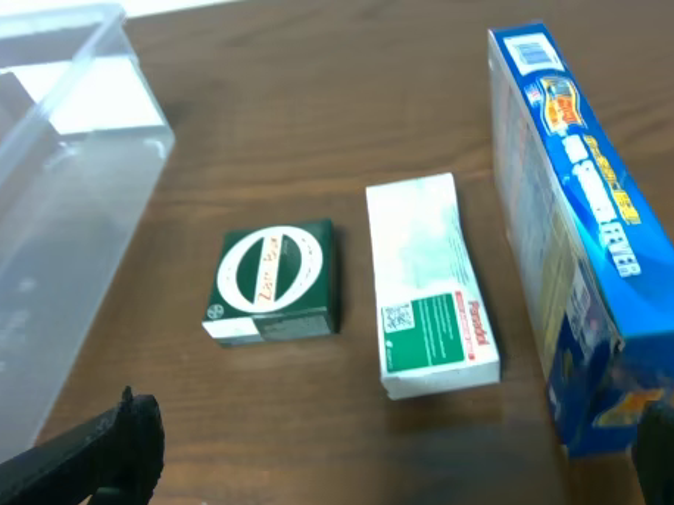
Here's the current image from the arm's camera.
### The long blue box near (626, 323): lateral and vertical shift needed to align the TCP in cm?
right: 5.8, up: 0.7

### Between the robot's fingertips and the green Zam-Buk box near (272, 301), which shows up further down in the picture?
the robot's fingertips

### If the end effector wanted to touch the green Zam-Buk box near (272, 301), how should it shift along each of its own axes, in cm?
left: 6.2, down: 4.3, forward: 13.3

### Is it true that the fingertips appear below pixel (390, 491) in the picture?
no

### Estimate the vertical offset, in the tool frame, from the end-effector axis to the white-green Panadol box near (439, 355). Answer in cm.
down: 5.0

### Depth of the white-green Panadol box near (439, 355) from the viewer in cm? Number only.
20.5

